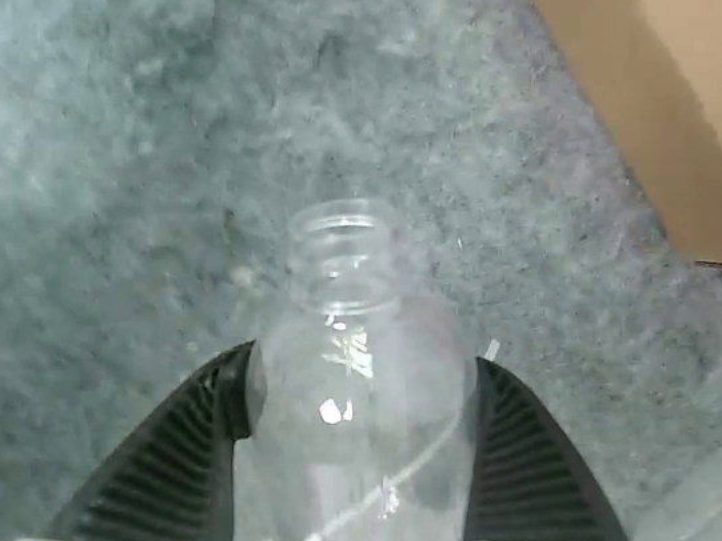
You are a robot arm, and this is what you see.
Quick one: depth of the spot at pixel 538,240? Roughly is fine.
0.21 m.
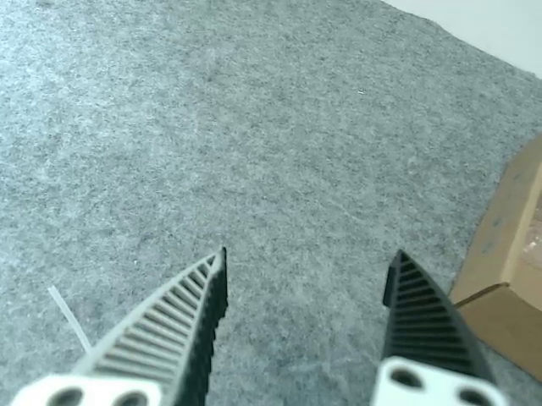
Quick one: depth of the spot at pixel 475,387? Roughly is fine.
0.07 m.
